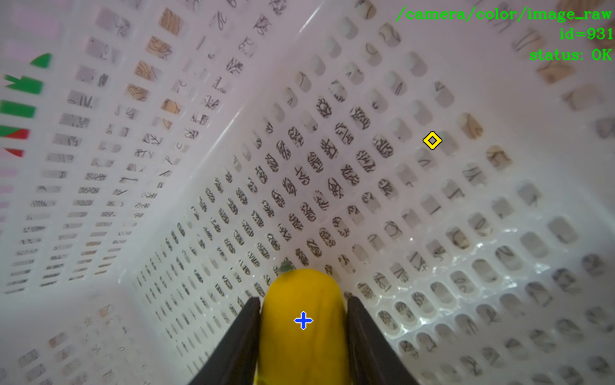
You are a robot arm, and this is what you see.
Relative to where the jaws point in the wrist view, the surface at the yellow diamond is 6.3 centimeters up.
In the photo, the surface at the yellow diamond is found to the right of the gripper.
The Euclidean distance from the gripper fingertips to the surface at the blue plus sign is 1.1 centimeters.
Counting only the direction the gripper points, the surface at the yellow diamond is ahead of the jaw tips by 2.8 centimeters.
